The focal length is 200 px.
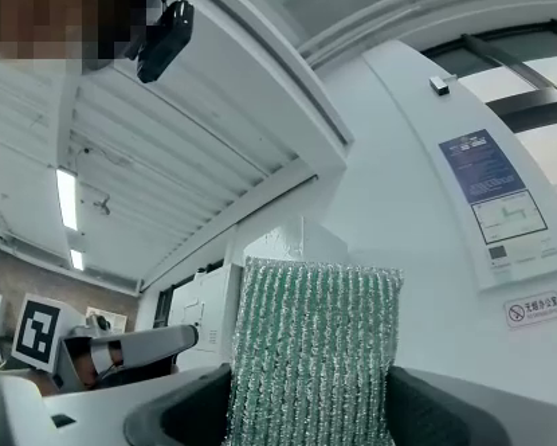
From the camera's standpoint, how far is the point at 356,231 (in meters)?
1.12

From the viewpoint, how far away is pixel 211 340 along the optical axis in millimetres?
860

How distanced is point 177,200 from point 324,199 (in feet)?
5.45

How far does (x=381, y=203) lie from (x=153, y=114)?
177.7 cm

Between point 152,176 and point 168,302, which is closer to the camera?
point 152,176

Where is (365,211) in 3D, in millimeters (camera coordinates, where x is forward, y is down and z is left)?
(1146, -81, -513)

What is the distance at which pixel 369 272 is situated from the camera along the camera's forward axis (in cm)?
9.3

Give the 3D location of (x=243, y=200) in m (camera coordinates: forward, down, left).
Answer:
(2.094, -0.227, 0.353)

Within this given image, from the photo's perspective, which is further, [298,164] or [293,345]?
[298,164]

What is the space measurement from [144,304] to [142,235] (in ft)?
8.14

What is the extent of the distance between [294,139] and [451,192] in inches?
38.58

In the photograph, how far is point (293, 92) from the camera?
1171 mm

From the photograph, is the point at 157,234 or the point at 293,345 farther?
the point at 157,234

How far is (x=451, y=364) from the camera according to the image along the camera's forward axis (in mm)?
481

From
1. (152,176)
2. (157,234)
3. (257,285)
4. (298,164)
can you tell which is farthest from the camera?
(157,234)

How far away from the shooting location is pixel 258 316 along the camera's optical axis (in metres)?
0.09

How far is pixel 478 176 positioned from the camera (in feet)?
2.40

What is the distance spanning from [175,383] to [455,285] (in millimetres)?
985

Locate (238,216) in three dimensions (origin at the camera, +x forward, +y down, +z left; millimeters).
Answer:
(2052, -65, 402)

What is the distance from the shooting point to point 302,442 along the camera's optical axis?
5.2 cm

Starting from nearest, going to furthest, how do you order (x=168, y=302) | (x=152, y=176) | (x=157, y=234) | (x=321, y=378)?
(x=321, y=378) < (x=152, y=176) < (x=157, y=234) < (x=168, y=302)

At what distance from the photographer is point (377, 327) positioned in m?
0.08

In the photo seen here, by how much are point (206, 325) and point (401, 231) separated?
1.13 meters
